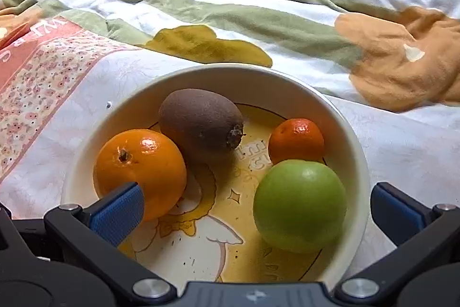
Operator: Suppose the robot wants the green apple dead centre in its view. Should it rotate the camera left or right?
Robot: right
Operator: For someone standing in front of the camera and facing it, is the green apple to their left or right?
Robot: left
